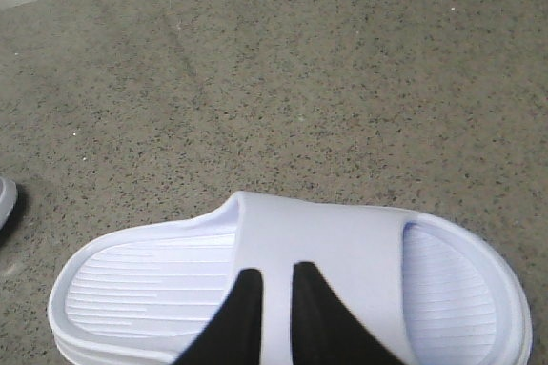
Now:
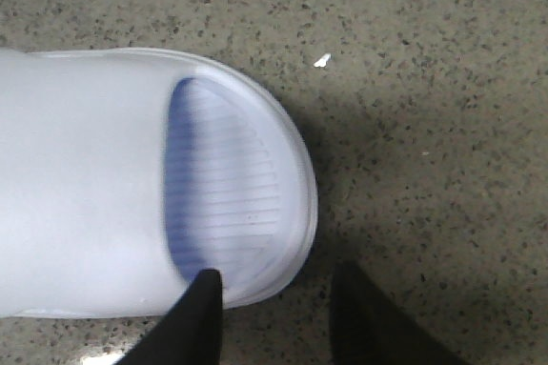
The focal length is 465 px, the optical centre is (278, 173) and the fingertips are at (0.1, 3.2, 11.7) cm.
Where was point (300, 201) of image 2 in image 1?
[514, 318]
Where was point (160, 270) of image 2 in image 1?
[401, 346]
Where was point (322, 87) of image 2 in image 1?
[521, 240]
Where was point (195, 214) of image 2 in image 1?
[419, 329]
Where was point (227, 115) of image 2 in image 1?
[443, 251]
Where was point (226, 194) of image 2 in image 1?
[446, 312]
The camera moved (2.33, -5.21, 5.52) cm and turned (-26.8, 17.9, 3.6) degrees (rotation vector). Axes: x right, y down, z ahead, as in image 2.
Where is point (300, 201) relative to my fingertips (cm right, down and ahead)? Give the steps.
Match in image 1: (514, 318)
Lens distortion: small
Without the rotation = (514, 318) rotated by (26.8, -17.9, -3.6) degrees = (347, 82)
Disparity in y = 82 − 201 = -119 px
Pixels from centre = 82 − 173 = -91 px
Depth = (focal length × move down − pixels from centre × move ahead) / disparity = (465 × (-5.21) − (-91) × 5.52) / (-119) = (-2422.65 − (-502.32)) / (-119) = -1920.33 / (-119) = 16.1 cm
Right of the camera = (x − centre x) × depth / focal length = (300 − 278) × 16.1 / 465 = 0.8 cm
Down from the camera = (y − centre y) × depth / focal length = (201 − 173) × 16.1 / 465 = 1.0 cm
From the fingertips = (right, down, depth) − fingertips = (0.8, 1.0, 16.1) − (0.1, 3.2, 11.7) = (0.7, -2.2, 4.4) cm
Would closing now pinch that exact spot? no
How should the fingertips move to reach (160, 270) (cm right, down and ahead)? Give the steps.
Match in image 1: (401, 346)
Lens distortion: small
Without the rotation = (401, 346) rotated by (26.8, -17.9, -3.6) degrees = (251, 115)
Disparity in y = 115 − 270 = -155 px
Pixels from centre = 115 − 173 = -58 px
Depth = (focal length × move down − pixels from centre × move ahead) / disparity = (465 × (-5.21) − (-58) × 5.52) / (-155) = (-2422.65 − (-320.16)) / (-155) = -2102.49 / (-155) = 13.6 cm
Right of the camera = (x − centre x) × depth / focal length = (160 − 278) × 13.6 / 465 = -3.5 cm
Down from the camera = (y − centre y) × depth / focal length = (270 − 173) × 13.6 / 465 = 2.8 cm
From the fingertips = (right, down, depth) − fingertips = (-3.5, 2.8, 13.6) − (0.1, 3.2, 11.7) = (-3.6, -0.4, 1.9) cm
Would closing now pinch that exact spot? no
